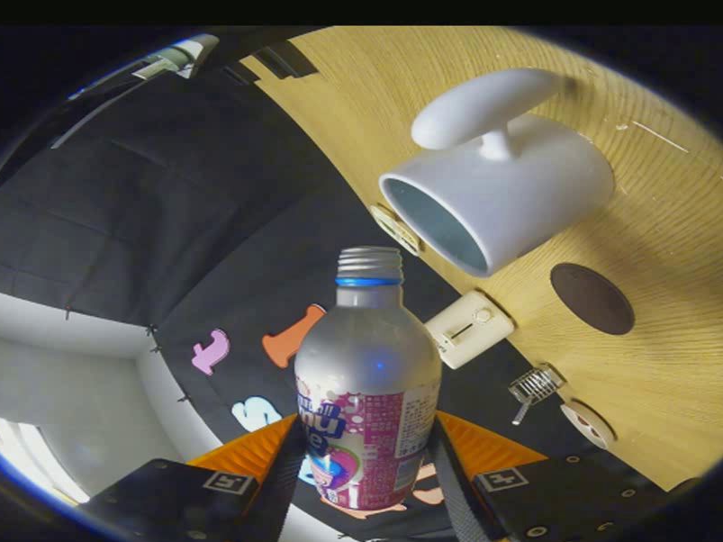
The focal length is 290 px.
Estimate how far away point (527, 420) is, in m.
0.670
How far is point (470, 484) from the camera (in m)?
0.074
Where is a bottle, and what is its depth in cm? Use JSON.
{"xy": [367, 361], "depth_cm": 10.0}
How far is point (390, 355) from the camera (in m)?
0.102
